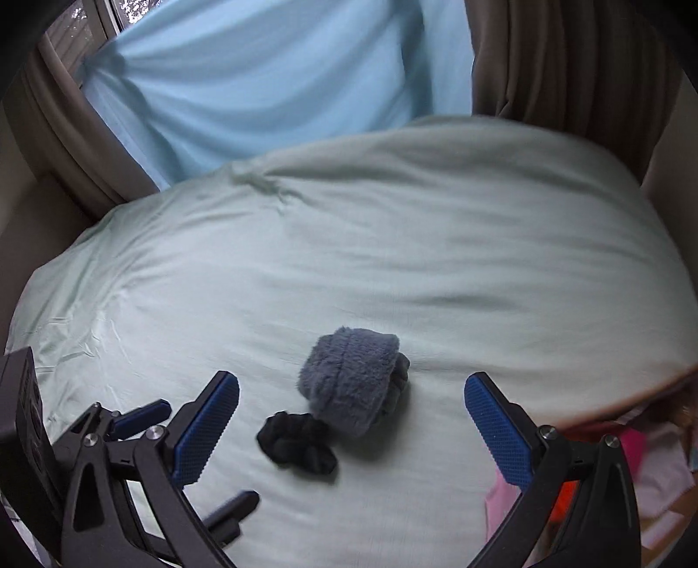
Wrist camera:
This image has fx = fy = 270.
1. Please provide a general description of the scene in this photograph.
A fluffy grey bundle and a smaller crumpled black item lie on a broad surface covered with a pale sheet. Brown curtains and a hanging cloth are visible at the back, and part of a container with assorted items appears at the lower right. The jaws of a gripper are visible in the foreground.
2. Which is nearer to us in this shot, the surface at [262, 179] or the surface at [269, 129]?
surface at [262, 179]
3. Give an estimate of the distance between the surface at [262, 179] and the surface at [326, 353]. In millimeters, please.
397
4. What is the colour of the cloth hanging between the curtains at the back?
The hanging cloth is light blue.
5. Please compute the straight-line distance between the grey roll near [354, 380] and the surface at [415, 404]. In millimeters, please.
84
6. Tell me how far into the scene the grey roll near [354, 380] sits, measured from the camera. In millimeters, please.
181
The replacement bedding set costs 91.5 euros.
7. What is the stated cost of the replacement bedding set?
The stated cost is 91.5 euros.
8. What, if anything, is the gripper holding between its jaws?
Nothing; the jaws are empty.
